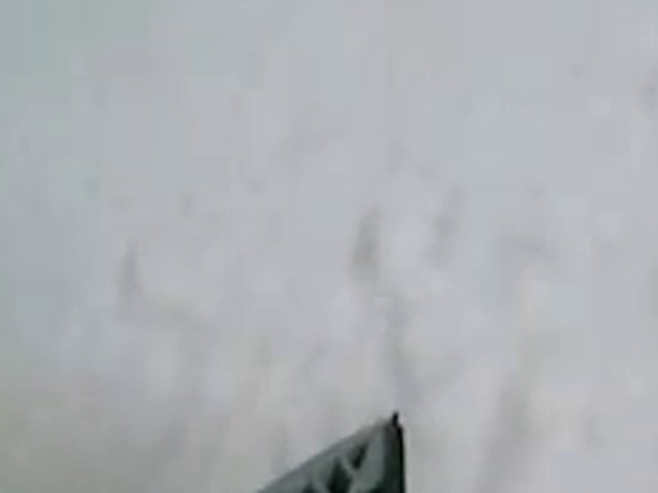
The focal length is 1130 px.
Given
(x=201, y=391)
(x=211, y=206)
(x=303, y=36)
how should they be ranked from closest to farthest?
(x=201, y=391), (x=211, y=206), (x=303, y=36)

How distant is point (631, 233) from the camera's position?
0.229m

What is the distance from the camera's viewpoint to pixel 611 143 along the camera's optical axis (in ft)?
0.790

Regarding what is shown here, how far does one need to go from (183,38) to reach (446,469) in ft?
0.422

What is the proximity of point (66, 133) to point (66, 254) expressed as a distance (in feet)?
0.109

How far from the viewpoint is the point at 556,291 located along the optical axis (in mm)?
225

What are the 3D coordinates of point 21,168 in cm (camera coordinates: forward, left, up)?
(26.9, 6.9, 1.8)

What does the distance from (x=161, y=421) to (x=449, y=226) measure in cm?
7.0

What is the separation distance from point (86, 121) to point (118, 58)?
0.019 meters

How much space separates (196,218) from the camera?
252 mm

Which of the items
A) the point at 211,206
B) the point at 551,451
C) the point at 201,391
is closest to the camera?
the point at 551,451

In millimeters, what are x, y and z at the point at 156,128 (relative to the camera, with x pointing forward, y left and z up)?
(268, 39, 27)

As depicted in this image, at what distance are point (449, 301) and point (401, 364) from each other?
0.65 inches

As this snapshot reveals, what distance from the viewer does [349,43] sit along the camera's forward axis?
27.0 cm

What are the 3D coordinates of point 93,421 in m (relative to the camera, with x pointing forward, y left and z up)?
(0.231, 0.046, -0.035)

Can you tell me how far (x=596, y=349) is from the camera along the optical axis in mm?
217

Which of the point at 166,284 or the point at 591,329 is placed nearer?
the point at 591,329

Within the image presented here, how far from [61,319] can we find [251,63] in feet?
0.243

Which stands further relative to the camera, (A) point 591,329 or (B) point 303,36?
(B) point 303,36

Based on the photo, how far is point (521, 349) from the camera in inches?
8.67

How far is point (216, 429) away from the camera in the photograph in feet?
0.738

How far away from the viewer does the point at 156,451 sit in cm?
22.5
